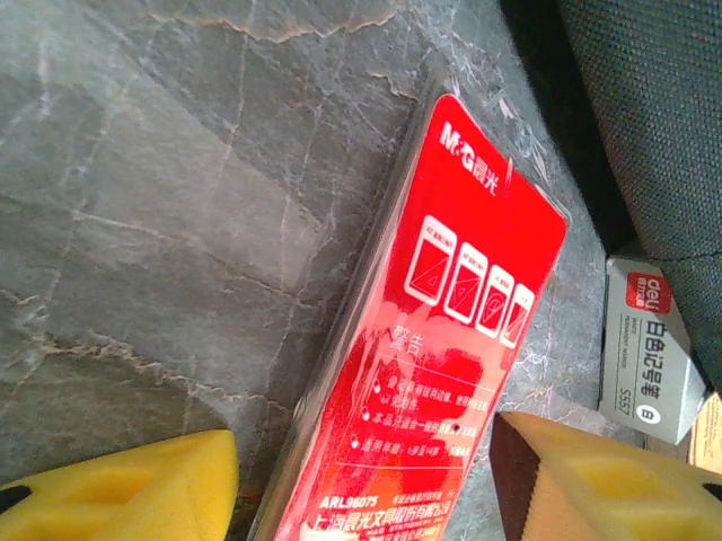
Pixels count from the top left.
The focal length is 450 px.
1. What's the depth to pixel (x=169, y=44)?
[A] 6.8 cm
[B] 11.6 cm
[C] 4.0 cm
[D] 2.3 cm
A
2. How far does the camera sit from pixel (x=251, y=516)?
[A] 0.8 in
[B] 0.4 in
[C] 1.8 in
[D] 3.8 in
D
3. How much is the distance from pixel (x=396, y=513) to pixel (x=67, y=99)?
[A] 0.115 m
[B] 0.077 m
A
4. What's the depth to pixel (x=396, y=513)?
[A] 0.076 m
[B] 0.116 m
B
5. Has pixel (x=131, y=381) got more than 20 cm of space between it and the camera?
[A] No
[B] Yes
A
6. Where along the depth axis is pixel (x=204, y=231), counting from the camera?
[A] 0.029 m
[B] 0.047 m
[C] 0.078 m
C
